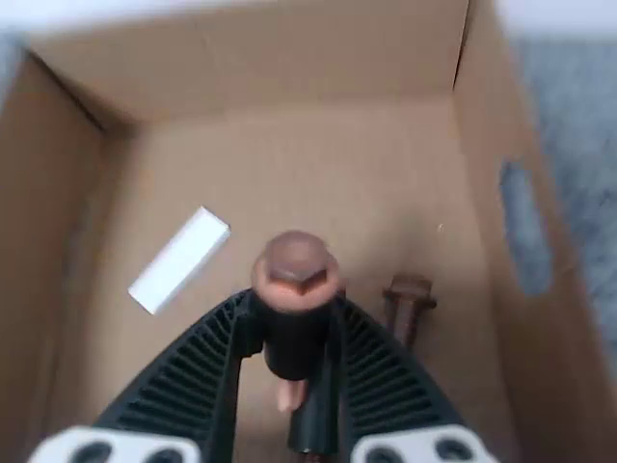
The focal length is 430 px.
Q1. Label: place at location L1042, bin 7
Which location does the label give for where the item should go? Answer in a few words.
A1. Location L1042

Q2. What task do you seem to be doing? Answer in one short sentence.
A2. I seem to be picking up or putting down a bolt in a cardboard box.

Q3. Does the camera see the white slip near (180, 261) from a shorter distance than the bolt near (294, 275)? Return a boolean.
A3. False

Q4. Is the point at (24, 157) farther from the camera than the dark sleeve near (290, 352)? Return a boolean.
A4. True

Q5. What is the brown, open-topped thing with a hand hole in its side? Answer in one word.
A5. Box

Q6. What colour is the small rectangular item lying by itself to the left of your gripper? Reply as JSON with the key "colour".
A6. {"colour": "white"}

